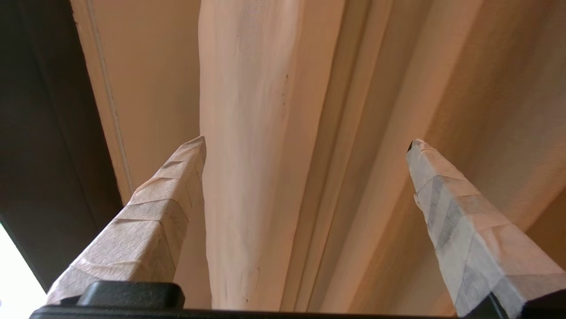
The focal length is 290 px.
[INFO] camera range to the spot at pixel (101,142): 35.6 cm
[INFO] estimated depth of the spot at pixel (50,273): 40.8 cm
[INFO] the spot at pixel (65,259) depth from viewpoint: 41.0 cm
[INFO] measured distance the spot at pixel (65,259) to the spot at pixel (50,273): 2.6 cm
